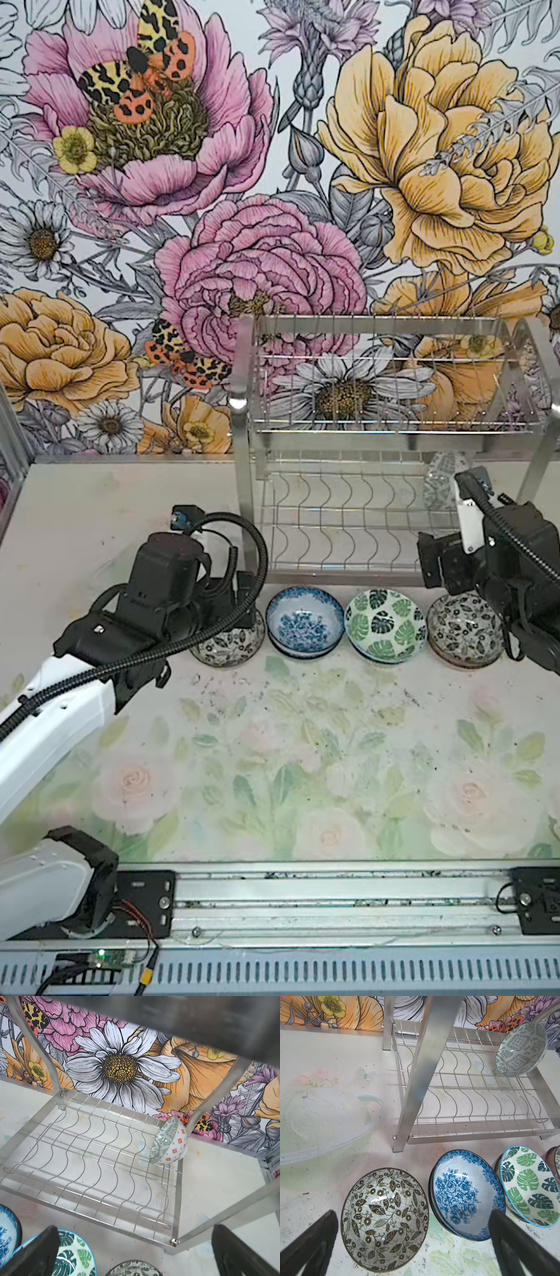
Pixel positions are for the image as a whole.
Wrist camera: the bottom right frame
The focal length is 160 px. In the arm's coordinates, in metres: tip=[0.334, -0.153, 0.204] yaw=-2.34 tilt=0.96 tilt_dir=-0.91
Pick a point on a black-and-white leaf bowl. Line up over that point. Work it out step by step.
Black-and-white leaf bowl: pixel (385, 1219)
Spot straight below the gripper: (390, 1220)
Gap right in the image ≈ -0.008 m
Gap up in the image ≈ 0.001 m
Image right, in the arm's axes = (cos(yaw), sin(yaw)) = (cos(-2.34), sin(-2.34)) = (-0.696, -0.718)
Image up, in the arm's axes = (-sin(yaw), cos(yaw)) = (0.718, -0.696)
Move = gap right × image right + gap up × image up = -0.008 × (-0.696, -0.718) + 0.001 × (0.718, -0.696) = (0.006, 0.005) m
Goal = tip + move = (0.334, -0.153) + (0.006, 0.005) = (0.340, -0.148) m
Distance to move = √(0.006² + 0.005²) = 0.008 m
Already lined up (within 0.02 m)? 0.008 < 0.02, so yes
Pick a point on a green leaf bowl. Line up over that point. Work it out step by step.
Green leaf bowl: pixel (530, 1187)
Spot straight below the gripper: (390, 1220)
Gap right in the image ≈ 0.262 m
Gap up in the image ≈ 0.049 m
Image right, in the arm's axes = (cos(yaw), sin(yaw)) = (cos(-2.34), sin(-2.34)) = (-0.696, -0.718)
Image up, in the arm's axes = (-sin(yaw), cos(yaw)) = (0.718, -0.696)
Move = gap right × image right + gap up × image up = 0.262 × (-0.696, -0.718) + 0.049 × (0.718, -0.696) = (-0.147, -0.222) m
Goal = tip + move = (0.334, -0.153) + (-0.147, -0.222) = (0.187, -0.375) m
Distance to move = √((-0.147)² + (-0.222)²) = 0.266 m
Already lined up (within 0.02 m)? 0.266 ≥ 0.02, so no
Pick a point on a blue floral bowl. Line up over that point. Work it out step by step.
Blue floral bowl: pixel (460, 1192)
Spot straight below the gripper: (390, 1220)
Gap right in the image ≈ 0.117 m
Gap up in the image ≈ 0.039 m
Image right, in the arm's axes = (cos(yaw), sin(yaw)) = (cos(-2.34), sin(-2.34)) = (-0.696, -0.718)
Image up, in the arm's axes = (-sin(yaw), cos(yaw)) = (0.718, -0.696)
Move = gap right × image right + gap up × image up = 0.117 × (-0.696, -0.718) + 0.039 × (0.718, -0.696) = (-0.053, -0.111) m
Goal = tip + move = (0.334, -0.153) + (-0.053, -0.111) = (0.281, -0.264) m
Distance to move = √((-0.053)² + (-0.111)²) = 0.123 m
Already lined up (within 0.02 m)? 0.123 ≥ 0.02, so no
